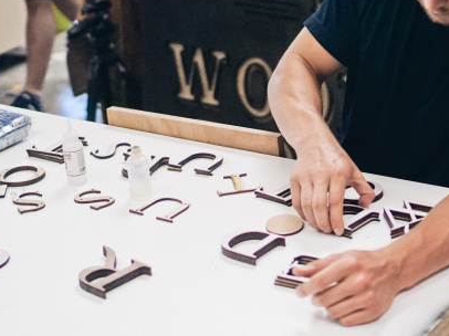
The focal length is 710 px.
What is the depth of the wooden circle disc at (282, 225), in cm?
128.3
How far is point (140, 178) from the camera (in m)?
1.40
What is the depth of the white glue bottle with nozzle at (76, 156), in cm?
146.0
